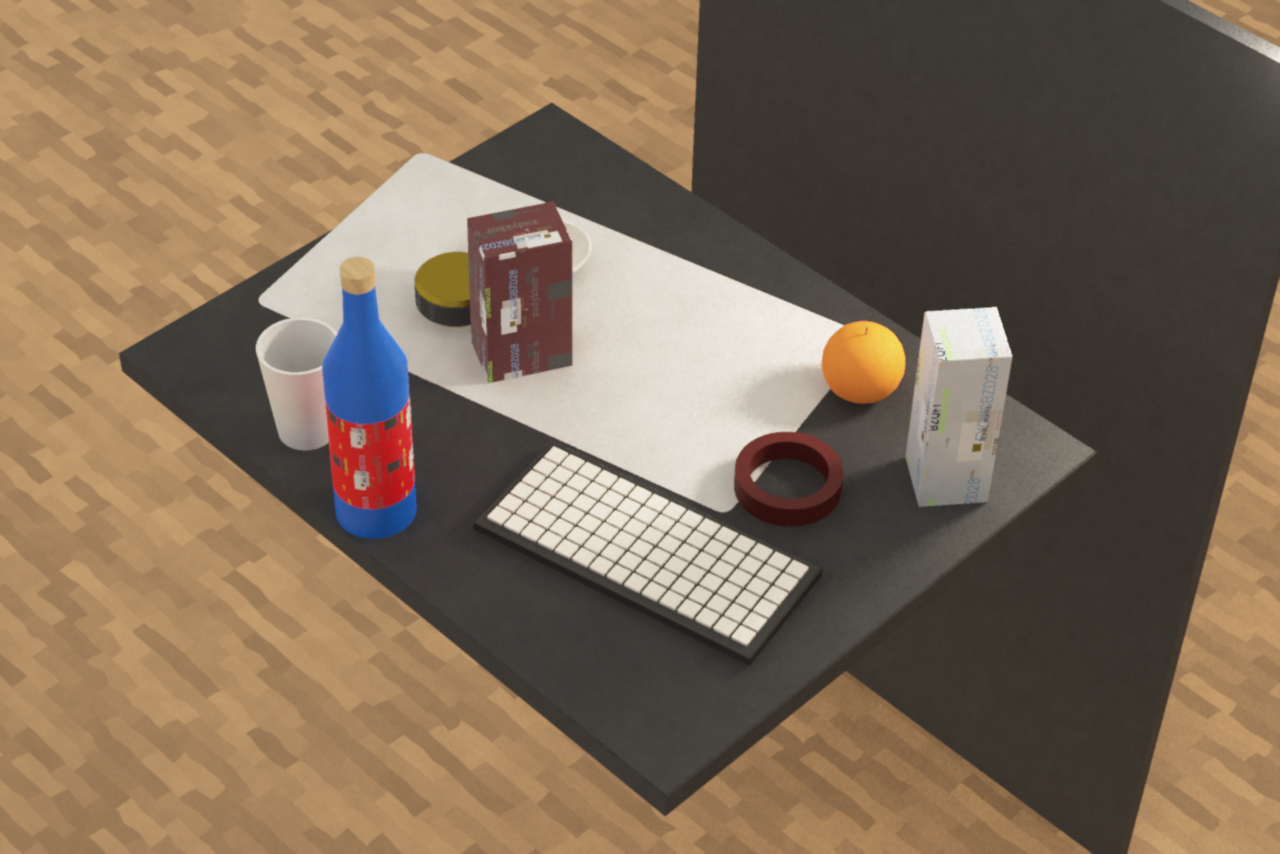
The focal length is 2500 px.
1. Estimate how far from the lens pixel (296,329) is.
2.39 m
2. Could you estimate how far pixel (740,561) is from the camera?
2.30 m
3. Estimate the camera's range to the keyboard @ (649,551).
2.31 m
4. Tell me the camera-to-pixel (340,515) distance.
2.34 m
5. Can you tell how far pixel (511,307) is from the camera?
2.42 m
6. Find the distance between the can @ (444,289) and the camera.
2.53 m
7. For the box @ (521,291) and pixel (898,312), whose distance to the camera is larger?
pixel (898,312)
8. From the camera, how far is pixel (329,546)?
3.59 m
